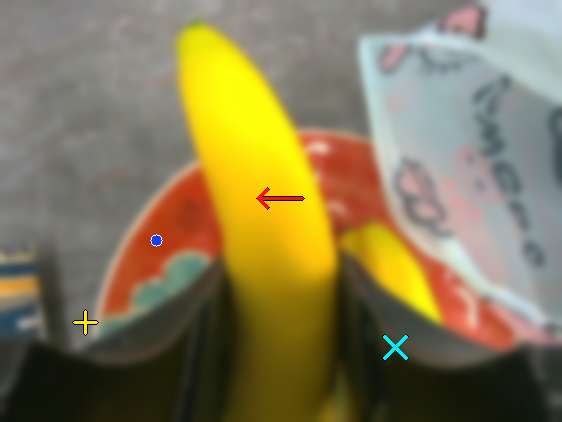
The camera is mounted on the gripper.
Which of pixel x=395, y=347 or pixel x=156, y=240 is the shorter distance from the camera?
From the camera's viewpoint, the closer of pixel x=395, y=347 and pixel x=156, y=240 is pixel x=395, y=347.
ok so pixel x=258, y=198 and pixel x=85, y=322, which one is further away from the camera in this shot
Out of pixel x=258, y=198 and pixel x=85, y=322, the one further from the camera is pixel x=85, y=322.
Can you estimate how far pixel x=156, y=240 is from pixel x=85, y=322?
Between pixel x=85, y=322 and pixel x=156, y=240, the distance is 2.4 inches.
